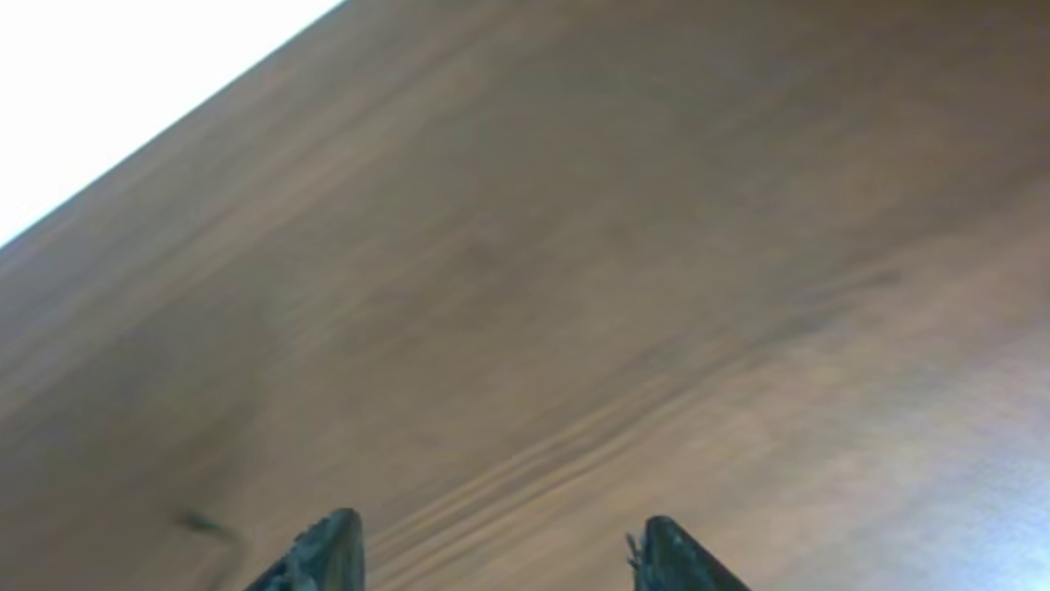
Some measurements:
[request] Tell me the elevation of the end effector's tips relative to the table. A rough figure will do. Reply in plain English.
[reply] The tips are 12 inches up.
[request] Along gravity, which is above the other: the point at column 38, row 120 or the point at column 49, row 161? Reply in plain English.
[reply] The point at column 38, row 120 is higher.
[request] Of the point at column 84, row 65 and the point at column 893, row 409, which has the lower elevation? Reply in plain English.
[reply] The point at column 893, row 409 is lower.
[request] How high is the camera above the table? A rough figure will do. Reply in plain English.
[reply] It's 16 inches up.
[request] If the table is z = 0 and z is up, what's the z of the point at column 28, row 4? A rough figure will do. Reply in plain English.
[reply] Its height is 5 inches.
